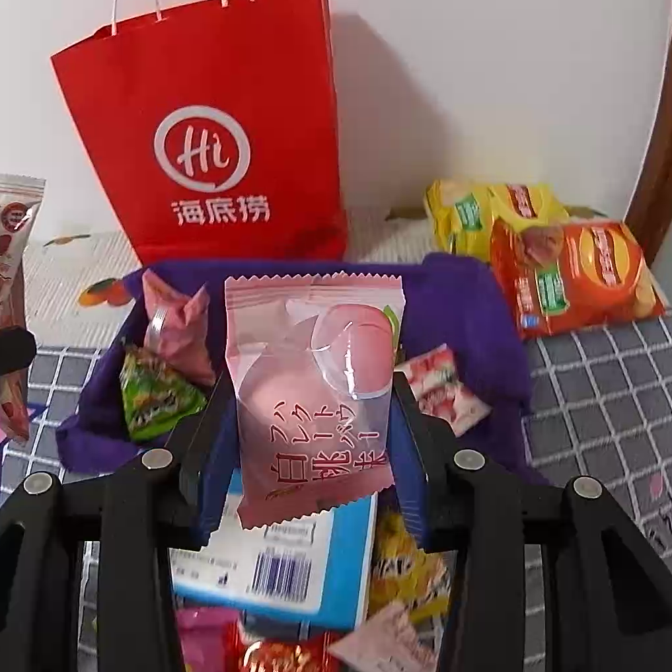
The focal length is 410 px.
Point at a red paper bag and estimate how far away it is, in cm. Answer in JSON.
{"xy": [200, 108], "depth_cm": 28.9}
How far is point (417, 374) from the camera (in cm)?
29.7
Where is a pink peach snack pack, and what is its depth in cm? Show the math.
Location: (310, 349)
Endpoints: (237, 403), (390, 396)
Span in pixels = √((390 - 237)² + (403 - 396)²) = 153 px
Actual span ≈ 4.0 cm
Depth = focal length × actual span / span in pixels = 410 × 4.0 / 153 = 10.7 cm
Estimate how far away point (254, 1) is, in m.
0.23
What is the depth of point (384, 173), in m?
0.47
